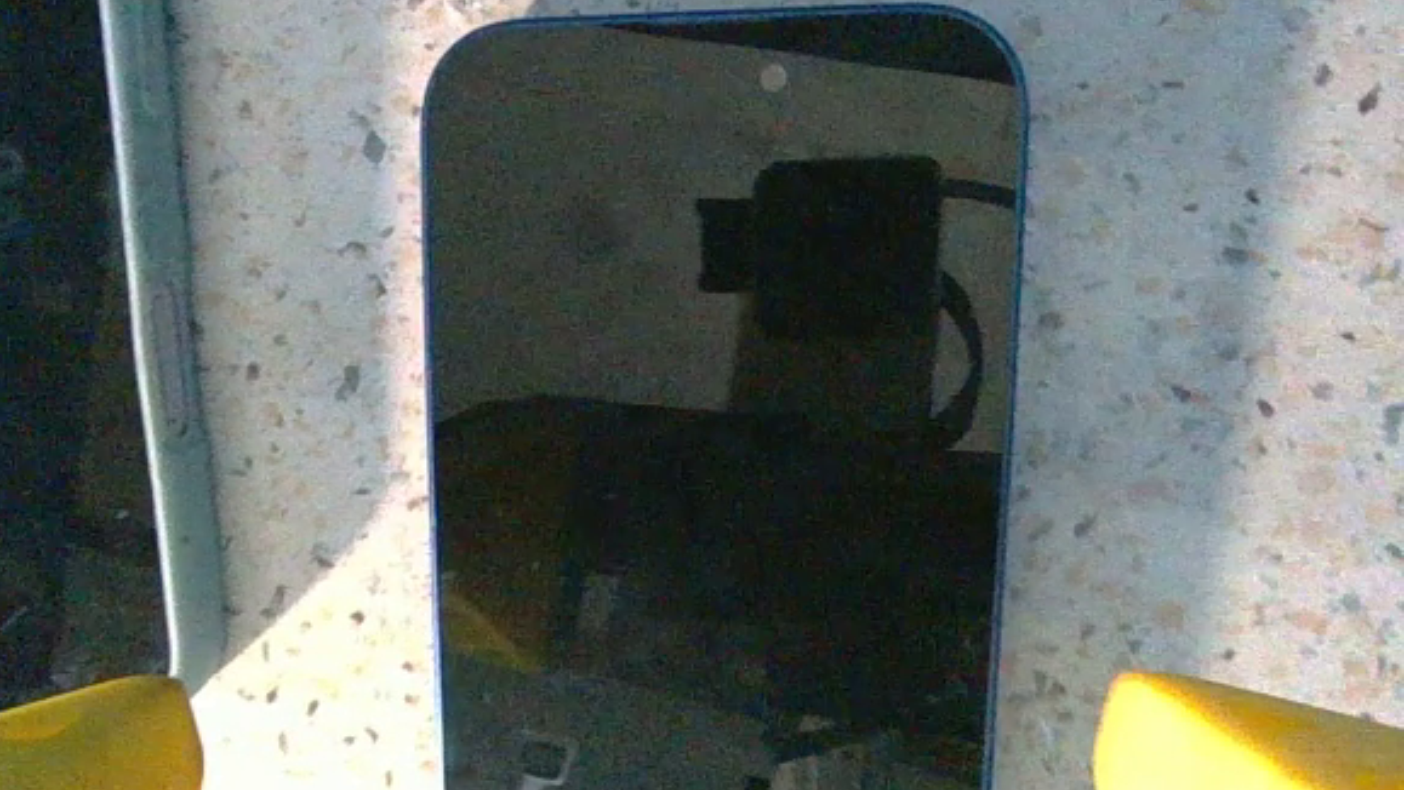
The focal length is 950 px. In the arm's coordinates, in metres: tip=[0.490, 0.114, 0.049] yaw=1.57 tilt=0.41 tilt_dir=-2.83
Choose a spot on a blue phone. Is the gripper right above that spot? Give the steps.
Blue phone: pixel (726, 461)
Spot straight below the gripper: (673, 627)
Offset right in the image ≈ 0.007 m
Offset up in the image ≈ 0.022 m
Image right, in the arm's axes = (cos(yaw), sin(yaw)) = (cos(1.57), sin(1.57)) = (0.001, 1.000)
Image up, in the arm's axes = (-sin(yaw), cos(yaw)) = (-1.000, 0.001)
Move = offset right · image right + offset up · image up = 0.007 · (0.001, 1.000) + 0.022 · (-1.000, 0.001) = (-0.022, 0.007) m
Goal = tip + move = (0.490, 0.114) + (-0.022, 0.007) = (0.468, 0.121) m
Length of the move = √((-0.022)² + 0.007²) = 0.023 m
Lined up (within 0.02 m)? 0.023 ≥ 0.02, so no
